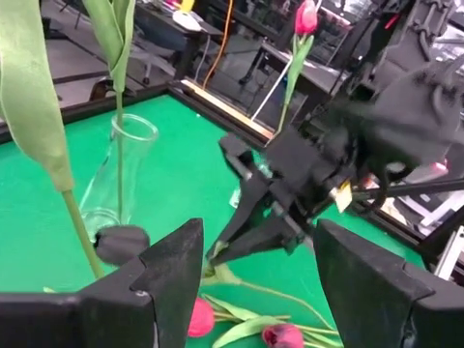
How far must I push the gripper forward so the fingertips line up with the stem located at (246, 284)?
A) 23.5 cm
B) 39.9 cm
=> A
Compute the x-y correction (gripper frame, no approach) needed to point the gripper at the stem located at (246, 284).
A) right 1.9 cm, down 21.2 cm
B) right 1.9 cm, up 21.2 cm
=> A
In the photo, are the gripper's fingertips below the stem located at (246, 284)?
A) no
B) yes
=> A
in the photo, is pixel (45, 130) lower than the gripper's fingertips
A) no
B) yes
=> A
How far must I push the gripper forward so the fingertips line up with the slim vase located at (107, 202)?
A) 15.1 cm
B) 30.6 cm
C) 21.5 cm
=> C
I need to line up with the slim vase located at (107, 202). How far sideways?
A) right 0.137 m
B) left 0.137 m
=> B
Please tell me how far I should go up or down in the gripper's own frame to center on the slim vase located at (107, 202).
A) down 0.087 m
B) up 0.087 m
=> A
